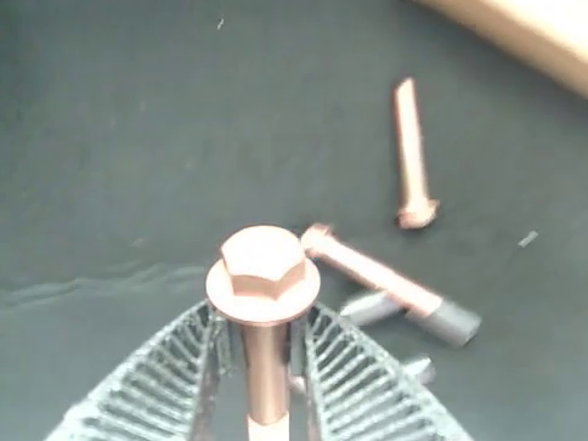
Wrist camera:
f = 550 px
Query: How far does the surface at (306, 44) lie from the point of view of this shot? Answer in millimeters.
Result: 291 mm.
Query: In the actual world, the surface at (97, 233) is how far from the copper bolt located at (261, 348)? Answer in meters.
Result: 0.195 m.
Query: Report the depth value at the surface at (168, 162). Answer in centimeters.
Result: 29.2 cm.
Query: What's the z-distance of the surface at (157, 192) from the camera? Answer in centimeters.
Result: 29.2 cm.
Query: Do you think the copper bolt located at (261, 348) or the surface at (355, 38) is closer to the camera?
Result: The copper bolt located at (261, 348).
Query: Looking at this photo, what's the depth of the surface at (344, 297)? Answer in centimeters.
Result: 29.0 cm.
